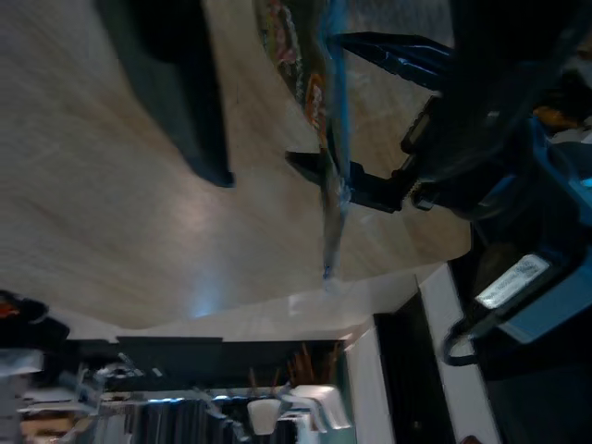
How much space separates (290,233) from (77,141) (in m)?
0.259

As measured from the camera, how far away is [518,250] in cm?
16.1

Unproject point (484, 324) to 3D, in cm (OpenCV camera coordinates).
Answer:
(9.2, 4.7, 17.8)

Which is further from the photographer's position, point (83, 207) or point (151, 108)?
point (83, 207)

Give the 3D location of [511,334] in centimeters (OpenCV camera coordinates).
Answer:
(9.8, 4.8, 16.5)

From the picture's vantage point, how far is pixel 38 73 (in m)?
0.266

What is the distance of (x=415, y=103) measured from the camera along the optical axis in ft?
0.976

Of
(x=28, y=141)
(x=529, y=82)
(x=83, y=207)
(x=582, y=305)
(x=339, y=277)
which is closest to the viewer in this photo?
(x=529, y=82)

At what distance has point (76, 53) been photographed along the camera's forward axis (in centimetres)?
25.3

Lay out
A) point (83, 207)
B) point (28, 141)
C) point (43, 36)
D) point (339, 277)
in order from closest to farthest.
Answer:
point (43, 36), point (28, 141), point (83, 207), point (339, 277)

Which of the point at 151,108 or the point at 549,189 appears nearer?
the point at 151,108

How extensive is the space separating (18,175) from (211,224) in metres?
0.202

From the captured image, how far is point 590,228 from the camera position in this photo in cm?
15.3

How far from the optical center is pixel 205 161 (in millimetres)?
95

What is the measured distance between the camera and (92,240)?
48.2cm

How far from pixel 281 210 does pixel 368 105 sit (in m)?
0.171

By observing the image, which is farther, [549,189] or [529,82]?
[549,189]

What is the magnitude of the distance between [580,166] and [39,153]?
1.359ft

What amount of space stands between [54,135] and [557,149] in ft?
1.224

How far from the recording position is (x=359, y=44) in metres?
0.163

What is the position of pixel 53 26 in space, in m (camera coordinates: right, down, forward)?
(-0.158, -0.131, 0.237)

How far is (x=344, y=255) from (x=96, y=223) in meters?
0.332

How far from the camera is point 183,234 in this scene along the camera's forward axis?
47.4 centimetres
